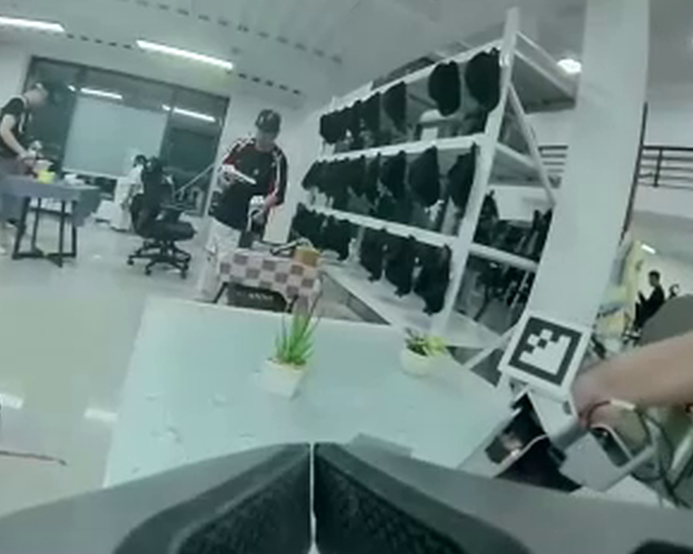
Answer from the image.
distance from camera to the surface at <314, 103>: 4.73 m
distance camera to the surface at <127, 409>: 0.32 m
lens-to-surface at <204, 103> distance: 4.28 m
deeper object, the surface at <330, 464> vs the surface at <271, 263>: the surface at <271, 263>
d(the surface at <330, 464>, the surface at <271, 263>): 2.08 m
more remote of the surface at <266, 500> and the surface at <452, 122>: the surface at <452, 122>
